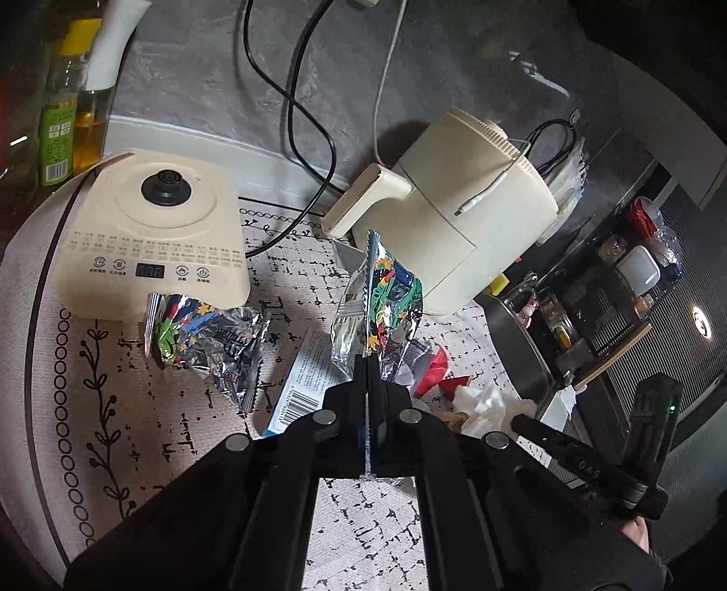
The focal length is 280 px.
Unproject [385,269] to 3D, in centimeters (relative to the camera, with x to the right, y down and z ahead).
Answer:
(1.2, -1.2, 15.1)

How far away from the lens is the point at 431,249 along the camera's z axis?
325 mm

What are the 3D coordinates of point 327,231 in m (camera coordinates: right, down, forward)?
(-0.045, -0.078, 0.354)

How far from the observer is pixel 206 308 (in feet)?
0.544

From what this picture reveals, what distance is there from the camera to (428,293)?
364 mm

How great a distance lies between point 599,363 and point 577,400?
29.1cm

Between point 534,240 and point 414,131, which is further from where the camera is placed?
point 414,131

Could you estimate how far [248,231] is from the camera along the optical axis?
0.996ft

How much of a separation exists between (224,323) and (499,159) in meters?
0.304

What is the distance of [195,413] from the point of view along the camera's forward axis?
6.05 inches

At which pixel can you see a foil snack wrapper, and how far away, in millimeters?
(380, 305), 146 millimeters

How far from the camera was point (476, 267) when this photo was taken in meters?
0.341

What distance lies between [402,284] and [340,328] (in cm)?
4.3

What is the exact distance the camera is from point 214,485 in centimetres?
5.0

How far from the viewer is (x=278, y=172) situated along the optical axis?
14.65 inches

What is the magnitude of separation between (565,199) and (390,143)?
576mm

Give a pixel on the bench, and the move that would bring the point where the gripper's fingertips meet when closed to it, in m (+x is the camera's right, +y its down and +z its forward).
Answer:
[191, 432], offset (-0.114, 0.059, 0.013)

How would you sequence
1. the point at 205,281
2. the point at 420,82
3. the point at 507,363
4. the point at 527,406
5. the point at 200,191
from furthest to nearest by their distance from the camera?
the point at 507,363 → the point at 420,82 → the point at 200,191 → the point at 527,406 → the point at 205,281

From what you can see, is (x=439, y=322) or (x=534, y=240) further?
(x=439, y=322)
